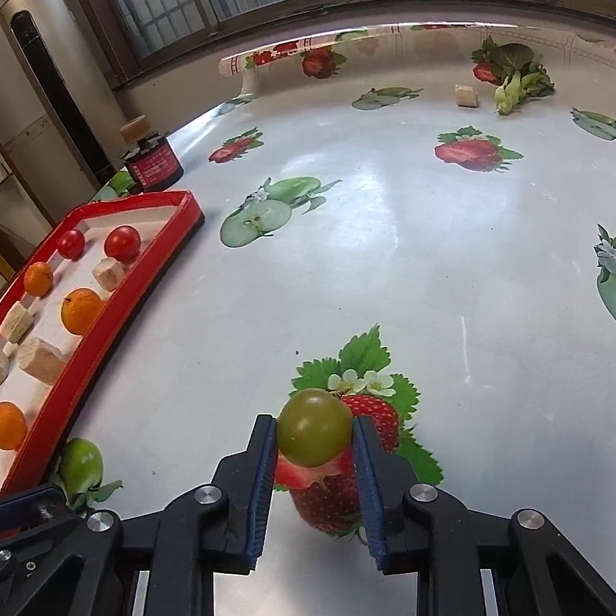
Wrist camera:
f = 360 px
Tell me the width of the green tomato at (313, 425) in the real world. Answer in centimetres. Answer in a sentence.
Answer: The width of the green tomato at (313, 425) is 2.7 cm.
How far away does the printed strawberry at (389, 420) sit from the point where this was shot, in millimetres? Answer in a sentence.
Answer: Relative to the camera, the printed strawberry at (389, 420) sits at a depth of 146 mm.
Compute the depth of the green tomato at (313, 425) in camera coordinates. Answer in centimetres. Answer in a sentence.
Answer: Seen from the camera, the green tomato at (313, 425) lies at a depth of 11.4 cm.
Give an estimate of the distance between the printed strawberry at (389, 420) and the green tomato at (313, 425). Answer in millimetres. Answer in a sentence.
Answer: distance from the printed strawberry at (389, 420) to the green tomato at (313, 425) is roughly 46 mm
